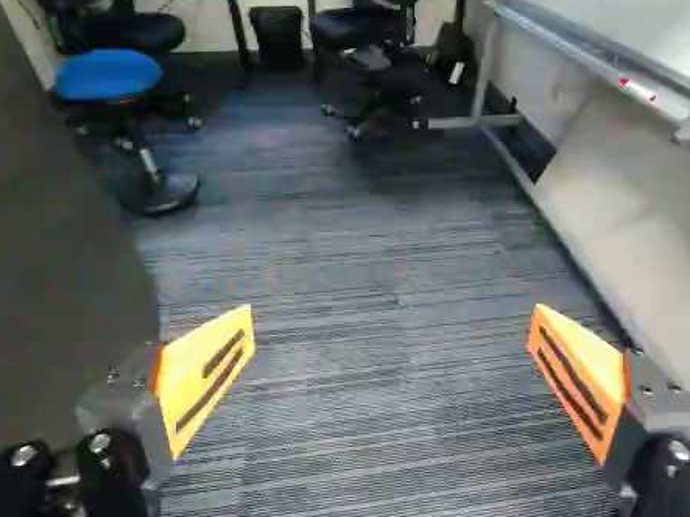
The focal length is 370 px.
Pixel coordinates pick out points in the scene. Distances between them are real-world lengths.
Operator: What's the as-the-crow-flies distance from pixel (538,126) to pixel (513,52)?
Robot: ~0.52 metres
Operator: How much distance separates the camera from pixel (217,75)?
Robot: That's 2.76 metres.
Operator: Is pixel (329,232) located more distant from the camera compared to pixel (172,92)?
Robot: no
Operator: Pixel (524,58) nearer to the lens than pixel (97,80)?
Robot: no
Operator: Give the depth of pixel (513,52) relative to the camera.
Robot: Approximately 1.98 metres.
Operator: Checking: how far is pixel (538,126) from my camera right now?
Robot: I'd estimate 1.82 metres.
Operator: So how far is pixel (172,92) from pixel (329,232)?
Robot: Close to 1.67 metres.
